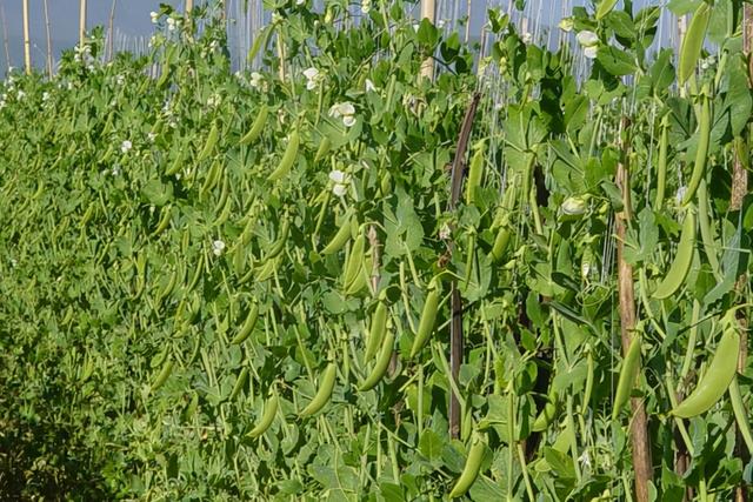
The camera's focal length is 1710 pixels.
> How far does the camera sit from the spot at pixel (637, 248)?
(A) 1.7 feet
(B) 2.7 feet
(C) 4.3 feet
C
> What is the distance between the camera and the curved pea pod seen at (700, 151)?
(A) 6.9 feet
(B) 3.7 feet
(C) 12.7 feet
B
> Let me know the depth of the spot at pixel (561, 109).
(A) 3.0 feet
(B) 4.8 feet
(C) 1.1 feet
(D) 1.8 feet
B
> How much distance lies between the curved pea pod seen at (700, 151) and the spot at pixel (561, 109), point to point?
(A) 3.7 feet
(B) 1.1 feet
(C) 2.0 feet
B
